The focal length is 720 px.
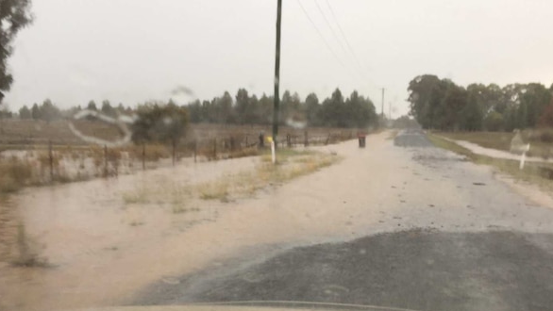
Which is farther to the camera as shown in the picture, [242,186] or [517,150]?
[517,150]

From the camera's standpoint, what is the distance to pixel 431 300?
6723 mm

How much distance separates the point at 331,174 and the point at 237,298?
1850 cm

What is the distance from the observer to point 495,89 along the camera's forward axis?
3784 cm

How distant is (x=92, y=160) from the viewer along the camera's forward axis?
24.5 meters

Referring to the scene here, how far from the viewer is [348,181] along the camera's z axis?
73.6 ft

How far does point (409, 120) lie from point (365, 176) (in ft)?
154

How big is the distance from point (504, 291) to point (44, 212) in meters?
9.86

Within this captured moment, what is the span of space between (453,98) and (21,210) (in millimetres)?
32622

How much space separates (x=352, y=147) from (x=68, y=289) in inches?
1806

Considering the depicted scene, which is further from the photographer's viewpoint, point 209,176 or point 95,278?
point 209,176

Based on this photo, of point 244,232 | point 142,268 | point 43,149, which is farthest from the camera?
point 43,149

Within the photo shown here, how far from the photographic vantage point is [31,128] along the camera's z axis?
73.0 ft

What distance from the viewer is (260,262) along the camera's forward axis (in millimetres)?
9014

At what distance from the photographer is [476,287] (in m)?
7.35

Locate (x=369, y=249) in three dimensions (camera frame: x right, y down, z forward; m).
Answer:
(1.30, 1.31, 9.94)

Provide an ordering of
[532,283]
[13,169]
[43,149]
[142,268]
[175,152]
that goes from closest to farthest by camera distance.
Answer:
[532,283] → [142,268] → [13,169] → [43,149] → [175,152]

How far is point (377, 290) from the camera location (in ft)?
23.4

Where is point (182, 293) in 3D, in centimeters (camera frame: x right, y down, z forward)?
(-96, 141, 731)

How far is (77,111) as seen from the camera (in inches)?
902

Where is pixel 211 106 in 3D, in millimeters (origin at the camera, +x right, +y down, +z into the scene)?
(-3070, -2354, 34221)

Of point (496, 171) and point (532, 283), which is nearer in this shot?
point (532, 283)

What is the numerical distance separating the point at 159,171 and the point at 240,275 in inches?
656
